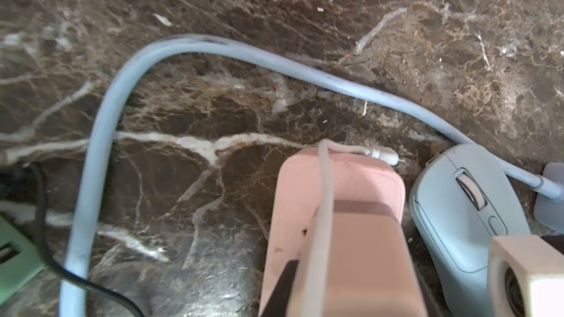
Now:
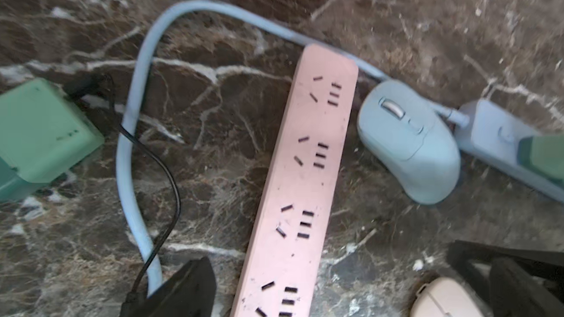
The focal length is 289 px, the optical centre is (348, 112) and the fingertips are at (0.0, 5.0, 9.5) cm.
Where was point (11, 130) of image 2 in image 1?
out of view
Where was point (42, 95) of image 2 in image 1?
out of view
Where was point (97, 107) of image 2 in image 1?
[27, 221]
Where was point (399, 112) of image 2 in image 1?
[480, 198]
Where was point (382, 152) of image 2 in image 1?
[440, 248]
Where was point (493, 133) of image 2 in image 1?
out of view
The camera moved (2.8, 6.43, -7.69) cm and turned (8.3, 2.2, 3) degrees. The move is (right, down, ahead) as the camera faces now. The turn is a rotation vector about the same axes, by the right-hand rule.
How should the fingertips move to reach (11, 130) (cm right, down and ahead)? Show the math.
Same point in image 1: out of view, so can't triangulate
Estimated depth ≈ 14.0 cm
Right of the camera = (x - centre x) * depth / focal length = (11 - 348) * 14.0 / 289 = -16.3 cm
Down from the camera = (y - centre y) * depth / focal length = (130 - 112) * 14.0 / 289 = 0.9 cm
From the fingertips = (right, down, depth) - fingertips = (-16.3, 0.9, 14.0) - (0.0, 5.0, 9.5) = (-16.3, -4.1, 4.5) cm
Between the fingers? no
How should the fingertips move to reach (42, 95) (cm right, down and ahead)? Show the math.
Same point in image 1: out of view, so can't triangulate
Estimated depth ≈ 14.7 cm
Right of the camera = (x - centre x) * depth / focal length = (42 - 348) * 14.7 / 289 = -15.6 cm
Down from the camera = (y - centre y) * depth / focal length = (95 - 112) * 14.7 / 289 = -0.9 cm
From the fingertips = (right, down, depth) - fingertips = (-15.6, -0.9, 14.7) - (0.0, 5.0, 9.5) = (-15.6, -5.9, 5.2) cm
Between the fingers? no
